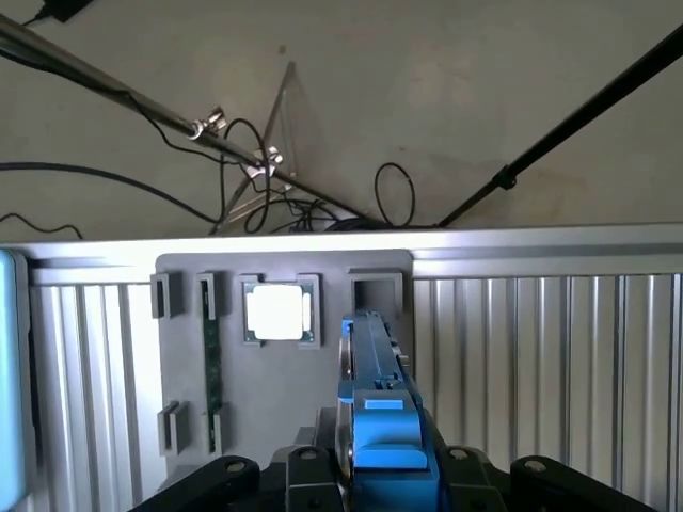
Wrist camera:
- Distance of pixel (x=548, y=82) from the lens, in mm?
- About 1089 millimetres.
- For this image, is the holder block at (x=282, y=351) less than 570 millimetres away from the camera? Reply YES or NO.
- YES.
- Distance of the chip at (x=278, y=313) from the lens, in mm?
- About 322 millimetres.
- What is the true 3D distance from the chip at (x=278, y=313) to the holder block at (x=282, y=351), in mm?
- About 37 millimetres.
